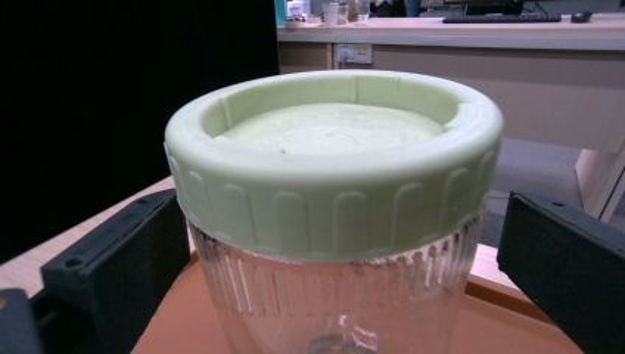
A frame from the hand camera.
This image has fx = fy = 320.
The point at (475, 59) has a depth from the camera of 1244 mm.
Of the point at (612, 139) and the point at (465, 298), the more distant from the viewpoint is the point at (612, 139).
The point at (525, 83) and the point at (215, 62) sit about 1190 mm from each other.
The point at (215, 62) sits 1268 mm from the camera.
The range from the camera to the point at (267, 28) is 1179 mm.
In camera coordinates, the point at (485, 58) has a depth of 1224 mm.
